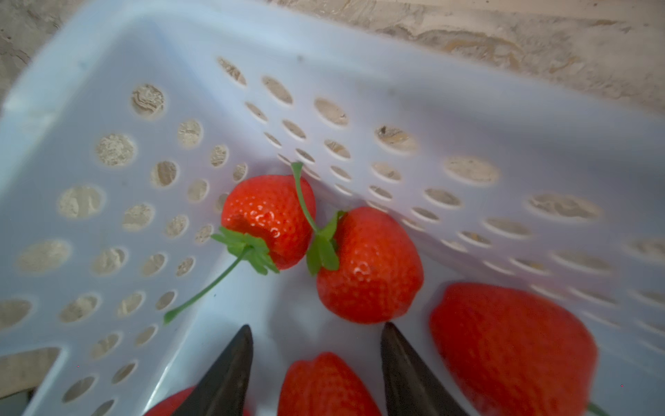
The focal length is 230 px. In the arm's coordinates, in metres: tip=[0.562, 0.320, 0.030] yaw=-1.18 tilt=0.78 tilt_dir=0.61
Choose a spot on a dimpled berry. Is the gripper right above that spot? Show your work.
Dimpled berry: pixel (323, 386)
Spot straight below the gripper: (322, 336)
Gap right in the image ≈ 0.003 m
Gap up in the image ≈ -0.012 m
Image right, in the arm's axes = (cos(yaw), sin(yaw)) = (cos(-1.18), sin(-1.18)) = (0.381, -0.925)
Image up, in the arm's axes = (-sin(yaw), cos(yaw)) = (0.925, 0.381)
Move = gap right × image right + gap up × image up = 0.003 × (0.381, -0.925) + (-0.012) × (0.925, 0.381) = (-0.010, -0.007) m
New position = tip + move = (0.562, 0.320) + (-0.010, -0.007) = (0.552, 0.313) m
Length of the move = √((-0.010)² + (-0.007)²) = 0.012 m
Lined up (within 0.02 m)? 0.012 < 0.02, so yes
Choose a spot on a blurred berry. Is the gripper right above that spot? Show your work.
Blurred berry: pixel (510, 342)
Spot straight below the gripper: (322, 336)
Gap right in the image ≈ 0.059 m
Gap up in the image ≈ 0.006 m, ignoring height (the point only appears below the landing spot because of the viewpoint)
Image right, in the arm's axes = (cos(yaw), sin(yaw)) = (cos(-1.18), sin(-1.18)) = (0.381, -0.925)
Image up, in the arm's axes = (-sin(yaw), cos(yaw)) = (0.925, 0.381)
Move = gap right × image right + gap up × image up = 0.059 × (0.381, -0.925) + 0.006 × (0.925, 0.381) = (0.028, -0.052) m
New position = tip + move = (0.562, 0.320) + (0.028, -0.052) = (0.590, 0.268) m
Length of the move = √(0.028² + (-0.052)²) = 0.059 m
Lined up (within 0.02 m)? 0.059 ≥ 0.02, so no
